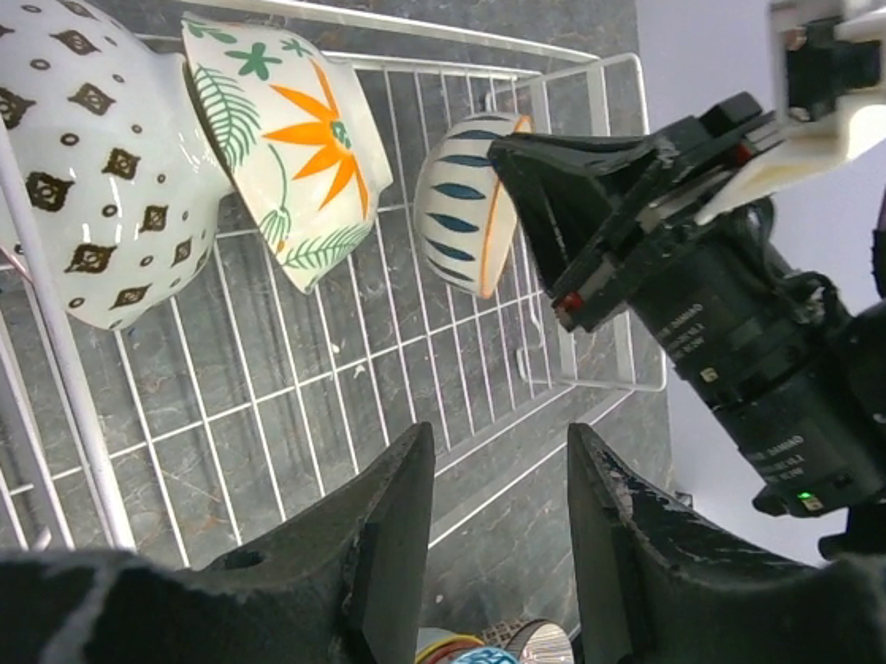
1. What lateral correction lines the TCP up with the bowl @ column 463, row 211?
left 2.0 cm
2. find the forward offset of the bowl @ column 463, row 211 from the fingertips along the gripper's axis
18.9 cm
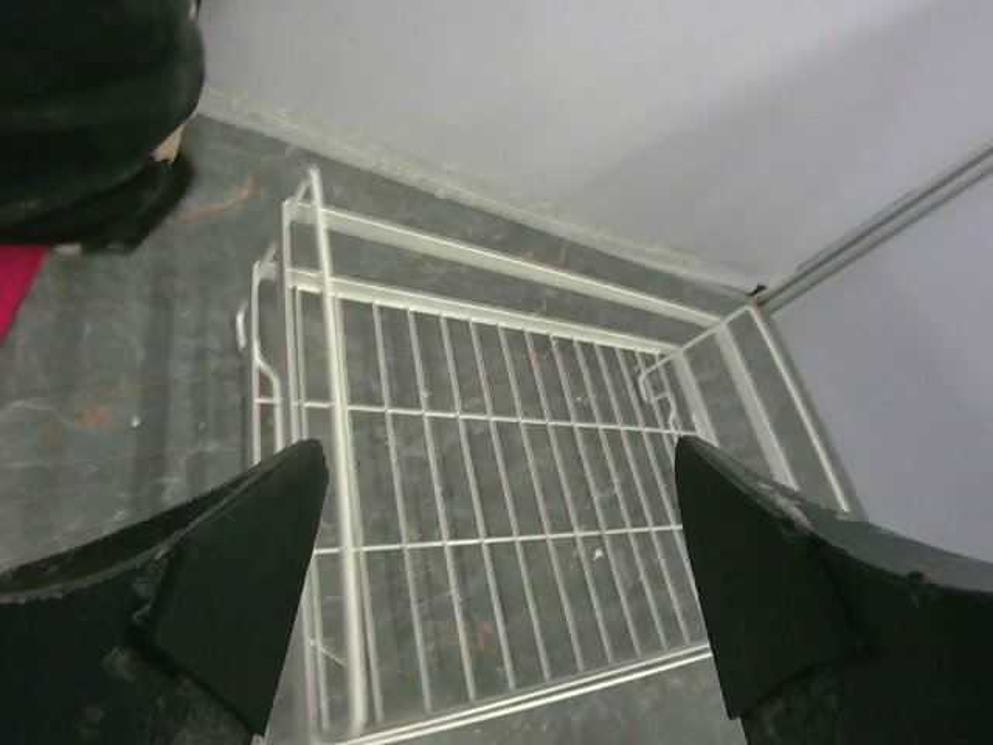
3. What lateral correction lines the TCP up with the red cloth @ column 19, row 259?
left 25.9 cm
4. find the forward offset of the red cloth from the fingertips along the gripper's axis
17.4 cm
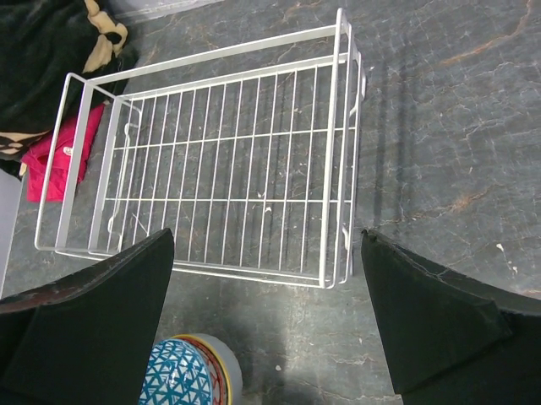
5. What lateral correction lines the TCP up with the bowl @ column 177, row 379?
left 9.2 cm
